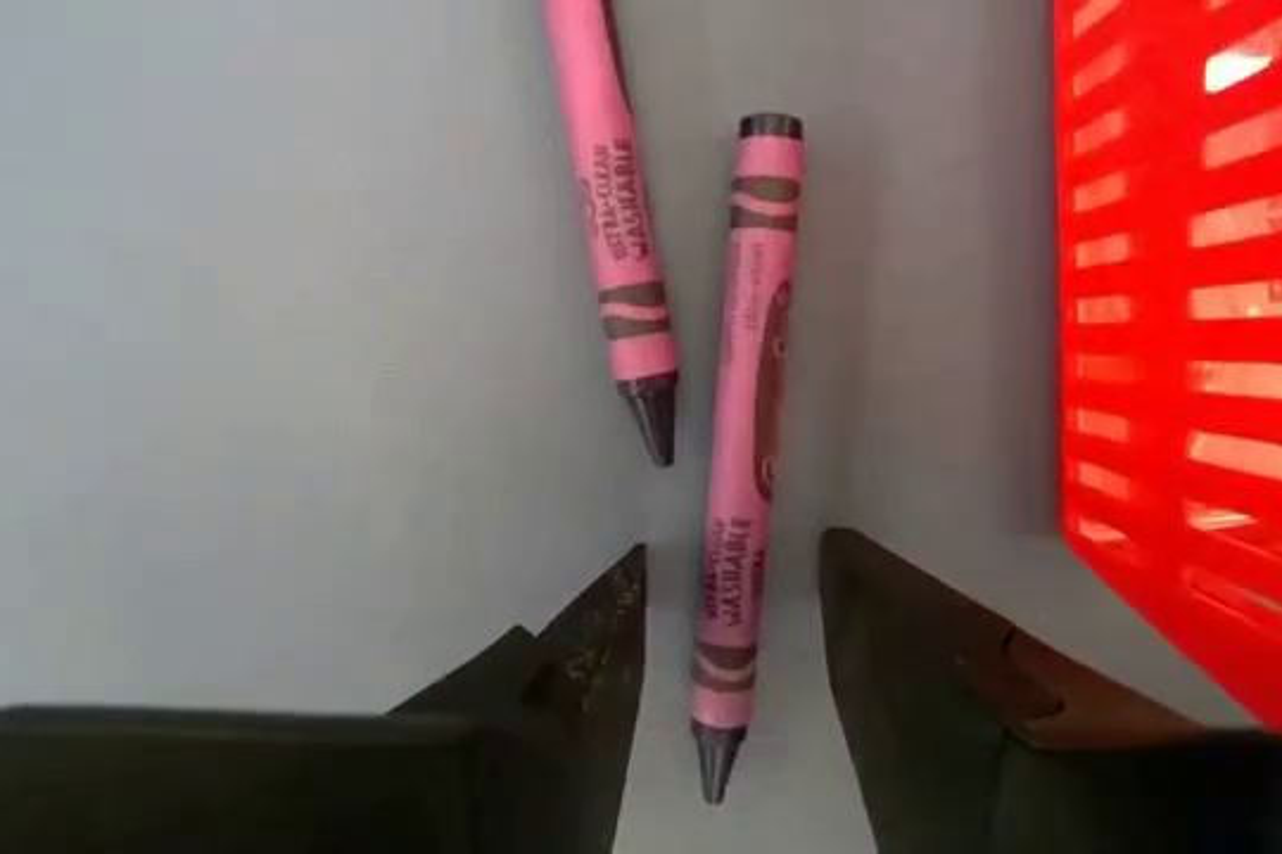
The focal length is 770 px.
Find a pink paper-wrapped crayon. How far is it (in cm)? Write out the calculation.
Position in the image: (744, 428)
Edges: (716, 803), (772, 115)
Size in the image = √((772 - 716)² + (803 - 115)²) = 690 px
Actual size ≈ 9.1 cm
Depth = focal length × actual size / size in the image = 770 × 9.1 / 690 = 10.2 cm
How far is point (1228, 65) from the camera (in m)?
0.070
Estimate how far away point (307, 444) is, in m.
0.102
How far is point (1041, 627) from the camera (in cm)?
11.3
